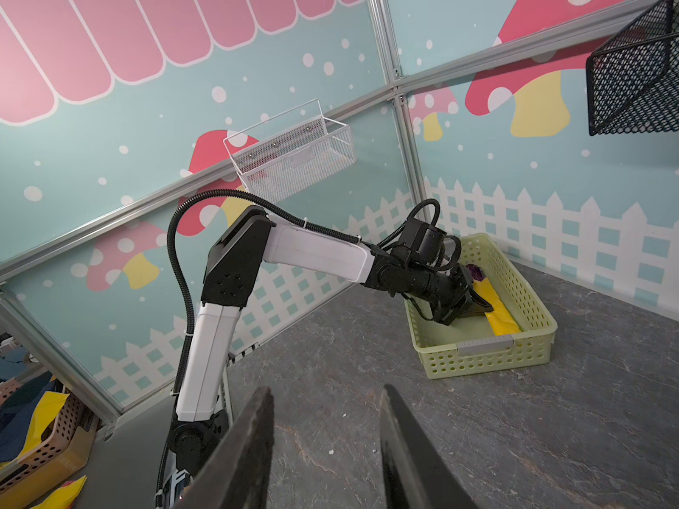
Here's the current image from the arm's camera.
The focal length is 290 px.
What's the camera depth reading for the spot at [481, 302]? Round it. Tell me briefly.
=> It's about 57 cm away.
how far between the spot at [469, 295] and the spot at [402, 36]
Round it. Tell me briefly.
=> They're about 62 cm apart.
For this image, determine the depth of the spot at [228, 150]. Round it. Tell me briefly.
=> Depth: 65 cm.
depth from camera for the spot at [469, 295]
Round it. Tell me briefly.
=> 53 cm or so.
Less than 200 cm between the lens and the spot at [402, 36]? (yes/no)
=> Yes.
